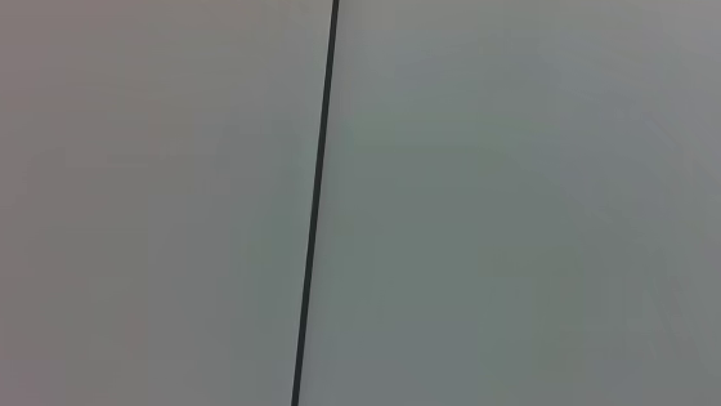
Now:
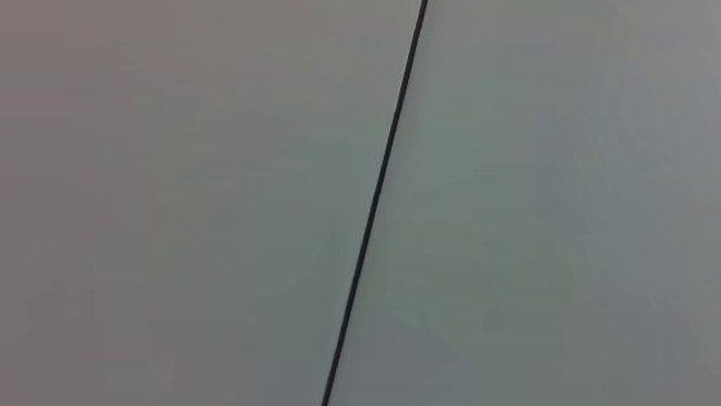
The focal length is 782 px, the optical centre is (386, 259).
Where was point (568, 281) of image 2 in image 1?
[532, 148]
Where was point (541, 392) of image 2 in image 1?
[517, 266]
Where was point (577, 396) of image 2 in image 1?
[555, 265]
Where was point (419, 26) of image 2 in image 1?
out of view
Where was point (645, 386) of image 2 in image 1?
[625, 243]
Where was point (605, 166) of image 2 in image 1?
[557, 20]
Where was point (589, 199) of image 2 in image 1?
[543, 57]
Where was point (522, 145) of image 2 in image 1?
[464, 11]
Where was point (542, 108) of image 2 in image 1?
out of view
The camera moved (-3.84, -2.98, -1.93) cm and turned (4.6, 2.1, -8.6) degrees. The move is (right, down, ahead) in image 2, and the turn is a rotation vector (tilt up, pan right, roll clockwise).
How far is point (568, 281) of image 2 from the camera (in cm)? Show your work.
In image 1: (532, 148)
Lens distortion: small
Corrected for the turn = (532, 148) rotated by (-4.6, -2.1, 8.6) degrees = (512, 232)
Shift in x = 512 - 568 = -56 px
Pixels from centre = 512 - 386 = 126 px
Depth = (focal length × move right - pixels from centre × move ahead) / shift = (782 × (-3.84) - 126 × (-1.93)) / (-56) = (-3002.88 - (-243.18)) / (-56) = -2759.7 / (-56) = 49.3 cm
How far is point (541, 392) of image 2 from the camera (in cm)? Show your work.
In image 1: (517, 266)
Lens distortion: small
Corrected for the turn = (517, 266) rotated by (-4.6, -2.1, 8.6) degrees = (481, 346)
Shift in x = 481 - 541 = -60 px
Pixels from centre = 481 - 386 = 95 px
Depth = (focal length × move right - pixels from centre × move ahead) / shift = (782 × (-3.84) - 95 × (-1.93)) / (-60) = (-3002.88 - (-183.35)) / (-60) = -2819.53 / (-60) = 47.0 cm
